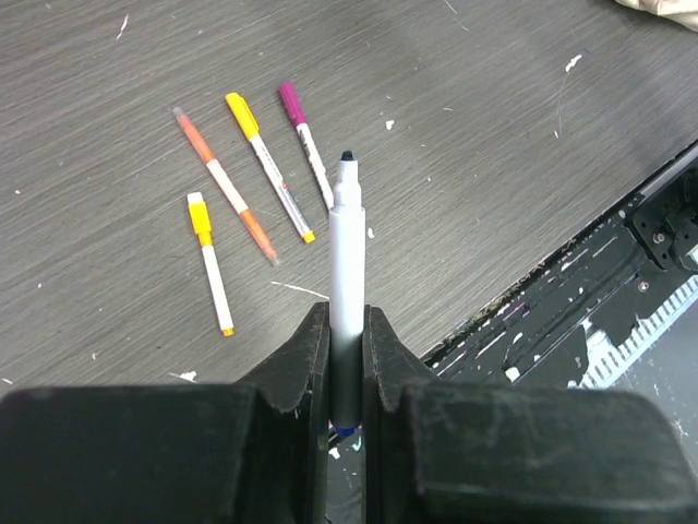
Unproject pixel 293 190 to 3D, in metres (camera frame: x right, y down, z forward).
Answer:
(-0.048, -0.063, 0.368)

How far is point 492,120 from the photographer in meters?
0.427

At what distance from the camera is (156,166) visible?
13.49 inches

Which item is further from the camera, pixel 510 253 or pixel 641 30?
pixel 641 30

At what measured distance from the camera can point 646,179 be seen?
0.472 metres

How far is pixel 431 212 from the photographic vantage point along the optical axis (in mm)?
396

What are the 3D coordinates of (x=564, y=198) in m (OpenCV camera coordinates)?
(0.221, -0.067, 0.436)

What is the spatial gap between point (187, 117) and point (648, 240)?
1.533 feet

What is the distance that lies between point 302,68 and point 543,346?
34.3 centimetres

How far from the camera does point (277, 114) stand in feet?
1.225

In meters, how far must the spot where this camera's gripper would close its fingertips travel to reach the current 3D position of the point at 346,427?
0.043

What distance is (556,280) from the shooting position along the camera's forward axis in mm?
420

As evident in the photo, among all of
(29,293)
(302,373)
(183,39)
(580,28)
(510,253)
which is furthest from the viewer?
(580,28)

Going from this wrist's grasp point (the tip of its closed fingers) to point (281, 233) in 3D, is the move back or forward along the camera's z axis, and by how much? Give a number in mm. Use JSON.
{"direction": "forward", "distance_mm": 211}

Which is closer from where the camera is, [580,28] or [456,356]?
[456,356]

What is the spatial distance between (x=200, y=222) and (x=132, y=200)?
57mm

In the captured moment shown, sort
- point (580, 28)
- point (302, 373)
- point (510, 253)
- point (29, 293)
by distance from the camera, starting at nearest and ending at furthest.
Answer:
point (302, 373)
point (29, 293)
point (510, 253)
point (580, 28)

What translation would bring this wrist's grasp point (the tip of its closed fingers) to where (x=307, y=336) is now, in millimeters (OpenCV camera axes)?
(-9, 2, -39)

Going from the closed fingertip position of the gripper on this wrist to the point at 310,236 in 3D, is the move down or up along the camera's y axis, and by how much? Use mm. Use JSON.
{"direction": "up", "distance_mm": 40}

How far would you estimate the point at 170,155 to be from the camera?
346 mm

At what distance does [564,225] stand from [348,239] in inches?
15.57

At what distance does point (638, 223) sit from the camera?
443 millimetres

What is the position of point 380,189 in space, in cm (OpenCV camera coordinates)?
(2.8, -6.7, 38.7)

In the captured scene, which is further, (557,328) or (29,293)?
(557,328)

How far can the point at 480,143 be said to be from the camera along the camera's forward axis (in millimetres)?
420

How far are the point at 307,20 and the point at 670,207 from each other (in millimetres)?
423

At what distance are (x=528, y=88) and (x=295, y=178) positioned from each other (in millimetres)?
269
